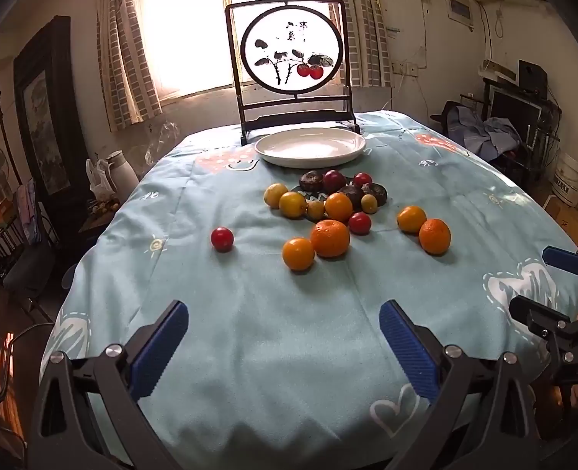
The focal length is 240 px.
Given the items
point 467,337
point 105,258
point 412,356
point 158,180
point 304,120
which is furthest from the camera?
point 304,120

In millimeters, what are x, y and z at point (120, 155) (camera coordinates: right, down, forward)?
(-785, -373, 846)

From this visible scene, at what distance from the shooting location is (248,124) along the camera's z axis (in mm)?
663

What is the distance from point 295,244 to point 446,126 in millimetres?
1369

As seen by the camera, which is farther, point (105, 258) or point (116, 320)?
point (105, 258)

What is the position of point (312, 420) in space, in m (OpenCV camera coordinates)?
(0.018, 0.132, 0.129)

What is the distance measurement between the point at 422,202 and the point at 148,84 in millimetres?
1359

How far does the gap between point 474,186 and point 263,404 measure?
1.645ft

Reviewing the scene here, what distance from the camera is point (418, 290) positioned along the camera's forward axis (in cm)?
21.6

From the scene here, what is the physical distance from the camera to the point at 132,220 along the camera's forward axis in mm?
360

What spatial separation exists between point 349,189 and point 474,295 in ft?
0.776

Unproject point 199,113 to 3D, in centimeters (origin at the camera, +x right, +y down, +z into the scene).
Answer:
(-50.9, -69.7, 115.2)

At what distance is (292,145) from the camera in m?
0.567

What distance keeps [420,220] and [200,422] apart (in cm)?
32.5

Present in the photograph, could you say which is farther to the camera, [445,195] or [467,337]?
[445,195]

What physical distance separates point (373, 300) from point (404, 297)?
0.034 m

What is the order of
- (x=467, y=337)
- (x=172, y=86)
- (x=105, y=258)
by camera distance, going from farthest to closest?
1. (x=172, y=86)
2. (x=105, y=258)
3. (x=467, y=337)

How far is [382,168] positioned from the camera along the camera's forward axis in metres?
0.444

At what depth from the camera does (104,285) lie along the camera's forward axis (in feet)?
0.785

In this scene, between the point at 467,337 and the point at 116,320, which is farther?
the point at 116,320

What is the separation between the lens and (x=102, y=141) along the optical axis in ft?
3.629

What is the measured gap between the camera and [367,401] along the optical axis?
0.438 ft

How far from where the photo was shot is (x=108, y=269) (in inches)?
10.37
